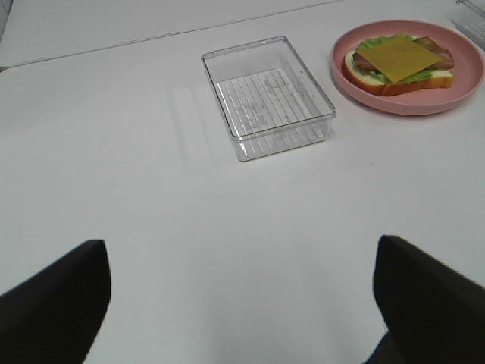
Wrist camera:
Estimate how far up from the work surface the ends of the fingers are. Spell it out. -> twenty-four centimetres
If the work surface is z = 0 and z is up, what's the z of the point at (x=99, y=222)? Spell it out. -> zero centimetres
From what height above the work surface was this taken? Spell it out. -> thirty-six centimetres
